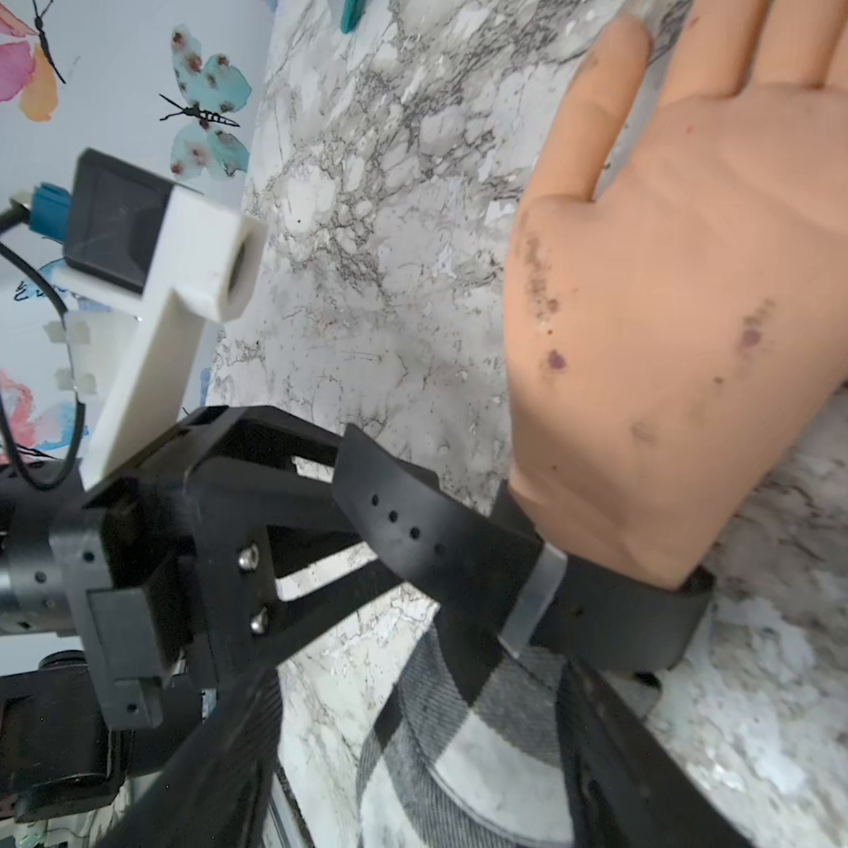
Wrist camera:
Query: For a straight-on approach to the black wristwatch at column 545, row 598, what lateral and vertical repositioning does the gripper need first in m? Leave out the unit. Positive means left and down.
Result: [-0.030, -0.010]
